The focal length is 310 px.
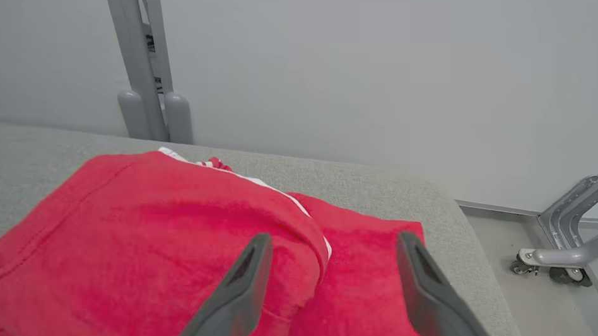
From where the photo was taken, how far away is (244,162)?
34.2 cm

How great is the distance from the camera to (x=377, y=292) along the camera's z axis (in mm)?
213

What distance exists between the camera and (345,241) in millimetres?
245

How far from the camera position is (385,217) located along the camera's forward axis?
12.21 inches

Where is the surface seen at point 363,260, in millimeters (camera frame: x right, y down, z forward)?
(50, 72, 234)

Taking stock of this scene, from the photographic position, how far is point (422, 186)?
1.204 ft

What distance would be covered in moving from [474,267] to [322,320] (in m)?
0.180

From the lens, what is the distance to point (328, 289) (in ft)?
0.694

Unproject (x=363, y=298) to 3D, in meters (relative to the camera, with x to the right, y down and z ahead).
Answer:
(0.046, 0.094, 0.209)

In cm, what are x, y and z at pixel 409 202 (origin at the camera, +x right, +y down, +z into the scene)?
(12.3, 3.9, 33.9)

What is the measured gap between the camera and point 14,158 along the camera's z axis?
29.1 cm

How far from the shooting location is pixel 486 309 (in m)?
0.248
